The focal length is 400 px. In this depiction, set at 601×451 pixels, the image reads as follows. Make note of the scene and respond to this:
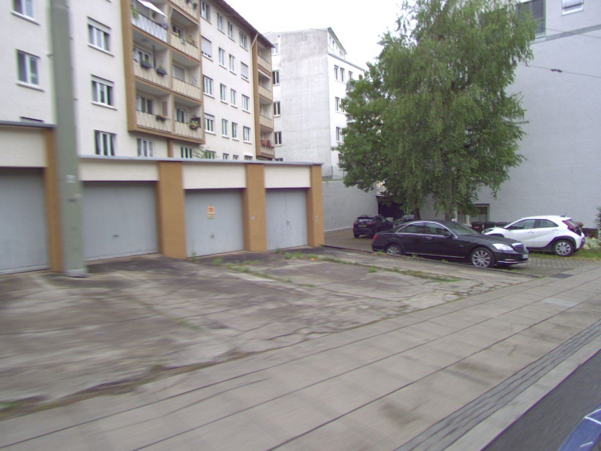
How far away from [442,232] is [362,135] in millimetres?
11089

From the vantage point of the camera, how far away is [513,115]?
765 inches

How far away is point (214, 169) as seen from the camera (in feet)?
42.6

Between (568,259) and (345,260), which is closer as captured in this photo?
(345,260)

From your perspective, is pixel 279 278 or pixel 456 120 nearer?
pixel 279 278

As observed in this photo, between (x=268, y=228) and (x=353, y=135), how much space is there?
1194 centimetres

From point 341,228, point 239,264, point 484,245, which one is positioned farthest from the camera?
point 341,228

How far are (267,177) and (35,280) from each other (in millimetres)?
8661

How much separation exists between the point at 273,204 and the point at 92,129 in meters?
11.2

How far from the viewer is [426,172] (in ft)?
63.2

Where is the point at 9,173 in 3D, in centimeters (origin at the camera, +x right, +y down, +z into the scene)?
(-599, -102, 789)

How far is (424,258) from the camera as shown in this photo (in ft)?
42.8

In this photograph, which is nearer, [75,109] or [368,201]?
[75,109]

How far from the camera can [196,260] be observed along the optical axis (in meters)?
10.5

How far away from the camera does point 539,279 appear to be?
31.9 ft

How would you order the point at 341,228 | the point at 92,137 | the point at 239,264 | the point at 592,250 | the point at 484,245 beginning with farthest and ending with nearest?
the point at 341,228
the point at 92,137
the point at 592,250
the point at 484,245
the point at 239,264

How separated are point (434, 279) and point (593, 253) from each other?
10.9 metres

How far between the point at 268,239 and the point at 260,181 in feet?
7.19

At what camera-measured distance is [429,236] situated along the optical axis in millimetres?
13470

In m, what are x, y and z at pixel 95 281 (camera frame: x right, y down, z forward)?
(-3.77, 1.00, 7.17)

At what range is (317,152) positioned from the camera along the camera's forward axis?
4711cm

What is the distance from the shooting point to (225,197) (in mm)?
13614

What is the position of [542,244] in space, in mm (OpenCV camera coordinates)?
(9622, 719, 16701)
